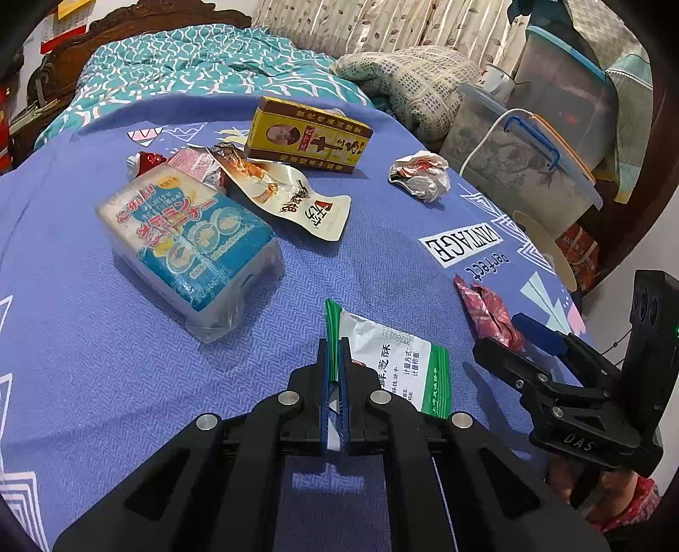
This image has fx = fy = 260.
What's the distance to point 180,88 from the camera position in m? Format: JSON
Answer:
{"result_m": 0.468}
Report the depth difference of point 358,132 with respect to point 129,380. Measure in m. Format: JSON
Answer:
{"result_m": 0.146}
Depth estimate for point 526,428, please. Measure in m. Format: JSON
Answer:
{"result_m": 0.133}
How far apart are point 180,88 and point 141,247 in real space, point to point in m? Format: JSON
Answer:
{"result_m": 0.721}
How far away from the viewer does point 305,499 sit in m? Format: JSON
Answer:
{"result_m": 0.085}
Which sits closer to the camera, point 542,184 or point 141,247, in this frame? Format: JSON
Answer:
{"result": "point 141,247"}
